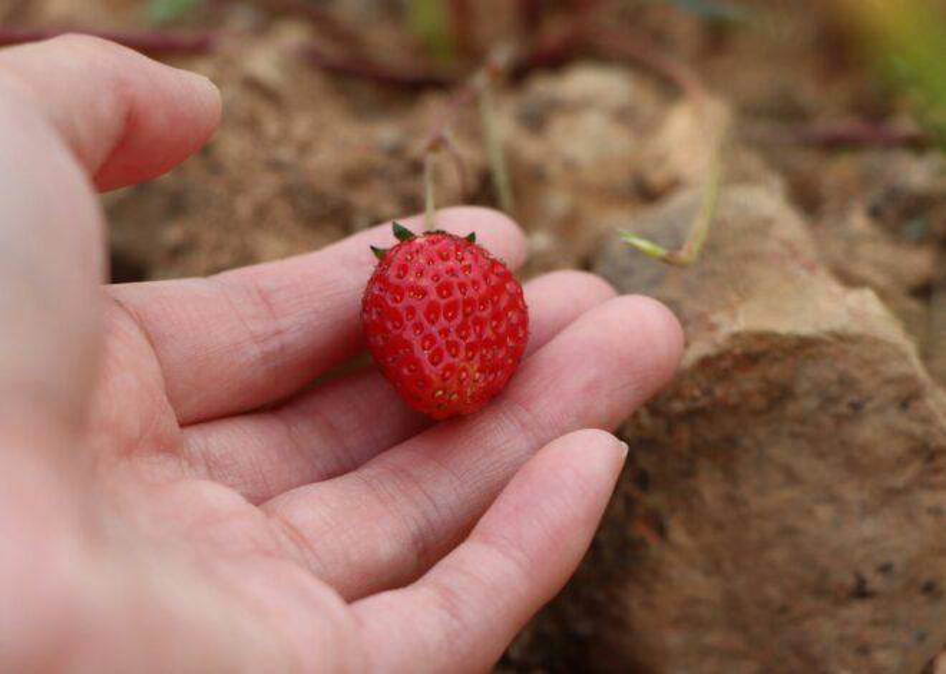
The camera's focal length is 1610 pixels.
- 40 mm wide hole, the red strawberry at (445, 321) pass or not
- Yes.
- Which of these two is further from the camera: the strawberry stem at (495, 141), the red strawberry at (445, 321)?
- The strawberry stem.
